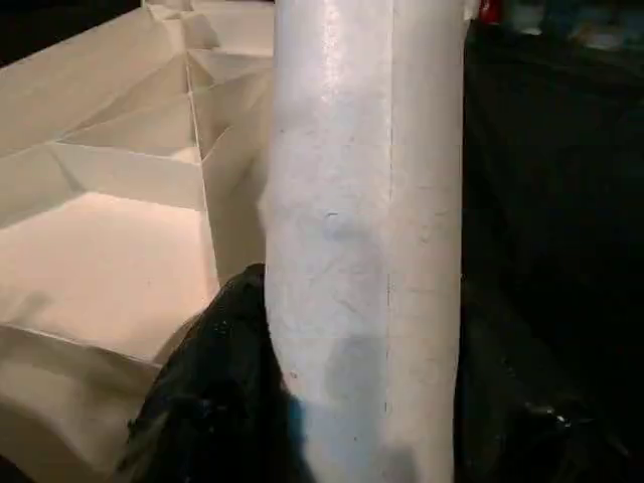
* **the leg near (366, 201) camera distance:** 70 mm
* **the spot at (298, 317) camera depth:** 74 mm
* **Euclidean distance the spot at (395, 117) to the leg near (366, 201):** 16 mm
